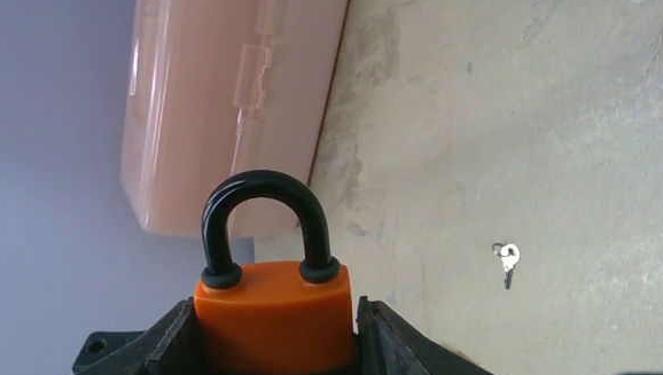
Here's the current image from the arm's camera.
The distance between the lens and the surface at (182, 49) is 52.1 cm.
From the viewpoint of this photo, the surface at (648, 274) is 31.6 cm away.
In this image, the depth of the surface at (189, 170) is roughly 56.5 cm.
From where the picture was taken, the surface at (210, 86) is about 54.4 cm away.
The surface at (210, 86) lies at a distance from the surface at (189, 170) of about 9.8 cm.
From where the picture was taken, the surface at (508, 279) is about 39.8 cm away.
